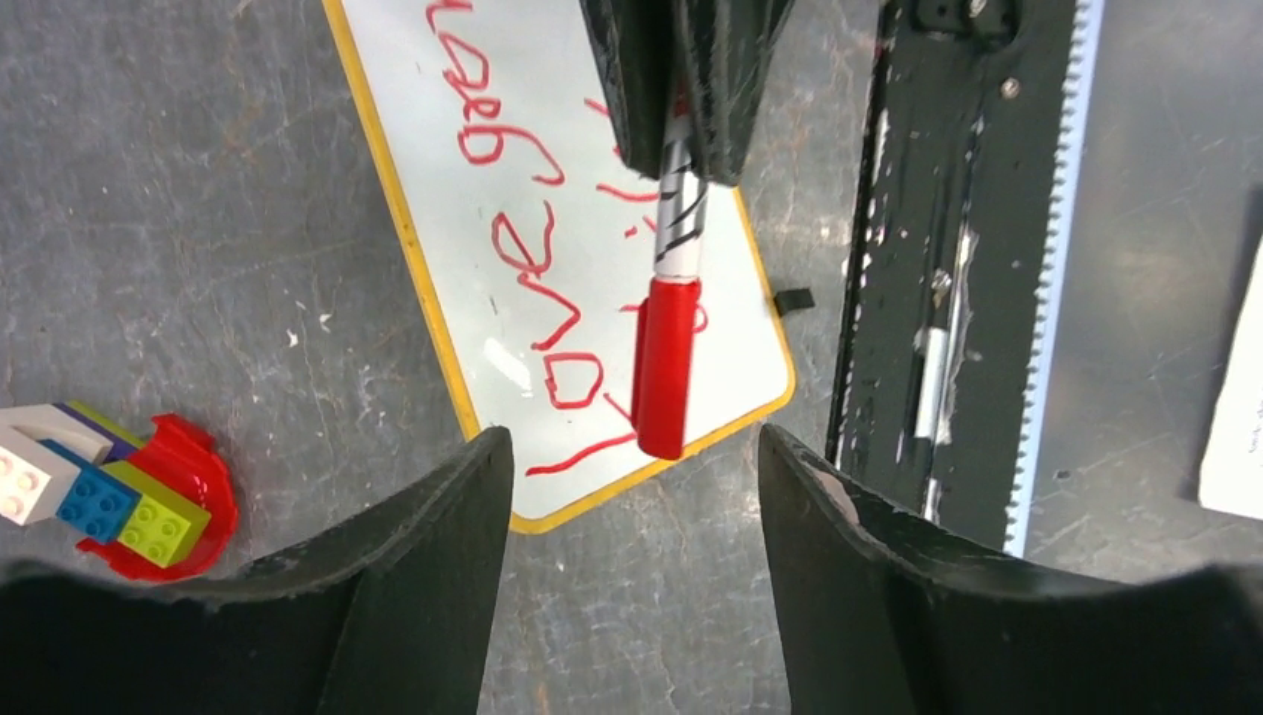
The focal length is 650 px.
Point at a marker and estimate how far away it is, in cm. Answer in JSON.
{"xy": [665, 323], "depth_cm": 13.9}
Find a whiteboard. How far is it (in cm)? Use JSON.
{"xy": [514, 194], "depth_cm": 28.2}
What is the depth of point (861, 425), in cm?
41.2
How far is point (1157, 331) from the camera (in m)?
0.404
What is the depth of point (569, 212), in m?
0.300
